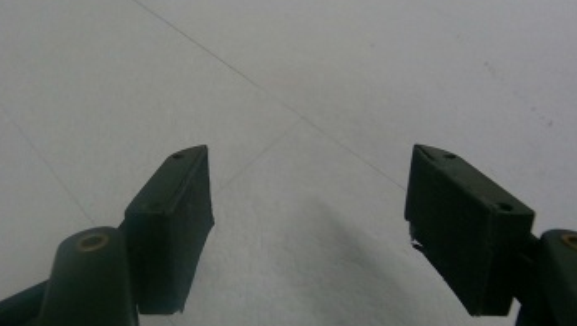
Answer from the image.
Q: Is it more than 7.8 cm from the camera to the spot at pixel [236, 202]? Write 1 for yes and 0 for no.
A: 1
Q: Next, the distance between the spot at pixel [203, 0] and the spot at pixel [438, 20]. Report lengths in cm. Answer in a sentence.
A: In the real scene, the spot at pixel [203, 0] and the spot at pixel [438, 20] are separated by 13.6 cm, point to point.
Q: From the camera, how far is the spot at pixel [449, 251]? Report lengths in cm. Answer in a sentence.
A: Looking through the camera, the spot at pixel [449, 251] is about 8.2 cm away.
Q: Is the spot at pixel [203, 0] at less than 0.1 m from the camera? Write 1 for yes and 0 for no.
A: 0
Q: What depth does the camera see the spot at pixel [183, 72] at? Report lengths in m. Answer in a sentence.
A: Looking through the camera, the spot at pixel [183, 72] is about 0.182 m away.
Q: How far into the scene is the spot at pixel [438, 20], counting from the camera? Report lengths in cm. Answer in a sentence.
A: The distance between the lens and the spot at pixel [438, 20] is 20.1 cm.
